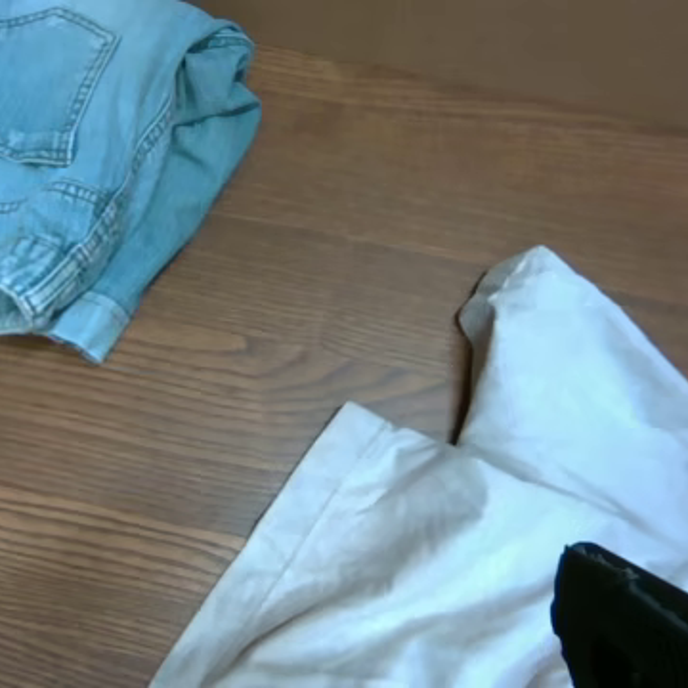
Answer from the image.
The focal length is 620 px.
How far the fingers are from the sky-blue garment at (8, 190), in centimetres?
36.1 cm

